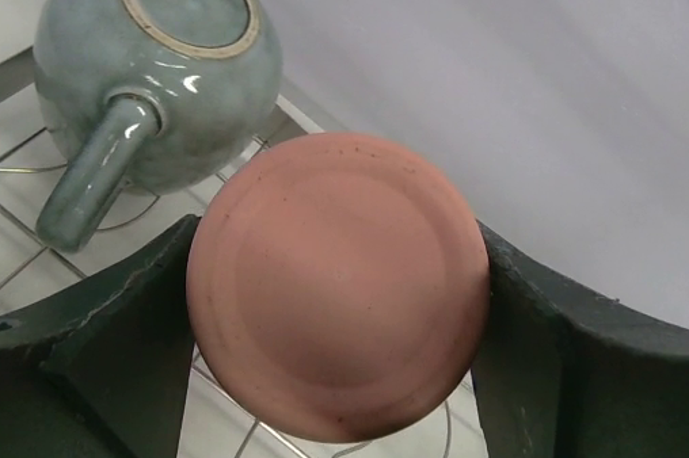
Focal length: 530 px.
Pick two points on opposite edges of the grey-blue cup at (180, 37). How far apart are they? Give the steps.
Real size: about 8.7 cm
Opposite edges: (34, 41), (276, 35)
Size in pixels = sqrt((276 - 34)^2 + (41 - 35)^2) = 242 px
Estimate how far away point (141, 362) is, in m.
0.087
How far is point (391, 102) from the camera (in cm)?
39.5
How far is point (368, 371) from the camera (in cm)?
10.0
